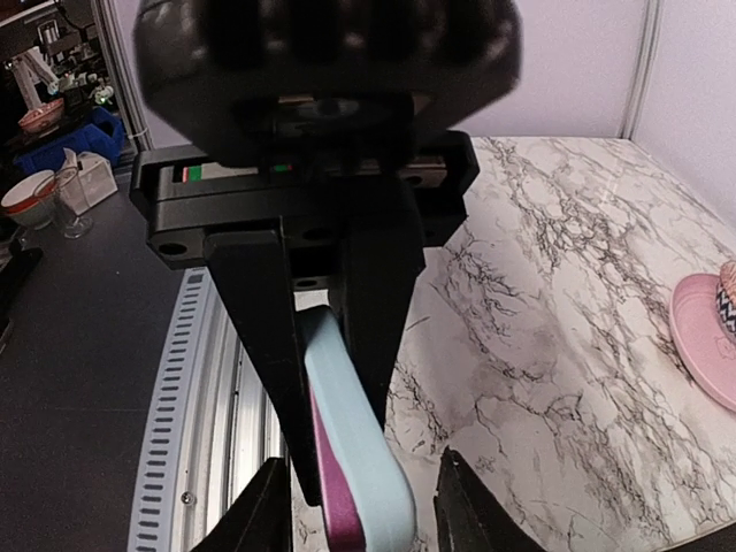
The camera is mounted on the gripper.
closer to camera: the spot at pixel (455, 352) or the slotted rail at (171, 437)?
The slotted rail at (171, 437)

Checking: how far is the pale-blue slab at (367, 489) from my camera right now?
2.7 in

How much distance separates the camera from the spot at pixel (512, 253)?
17.3 in

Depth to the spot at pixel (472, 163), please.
4.4 in

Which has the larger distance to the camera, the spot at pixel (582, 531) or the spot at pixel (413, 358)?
The spot at pixel (413, 358)

